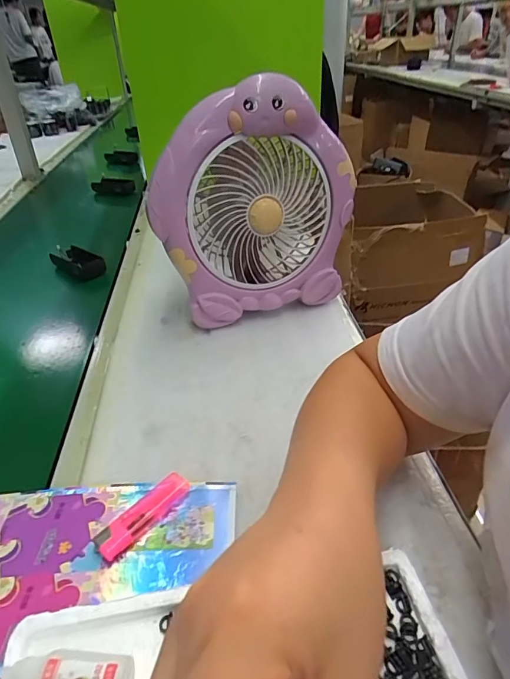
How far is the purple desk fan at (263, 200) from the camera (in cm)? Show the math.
Edges: (255, 74), (253, 311)
Physical span ≈ 29.7 cm
Apparent span = sqrt((255 - 253)^2 + (311 - 74)^2) = 237 px
Focal length ≈ 440 px
Depth = focal length * physical span / apparent span = 440 * 29.7 / 237 = 55.1 cm
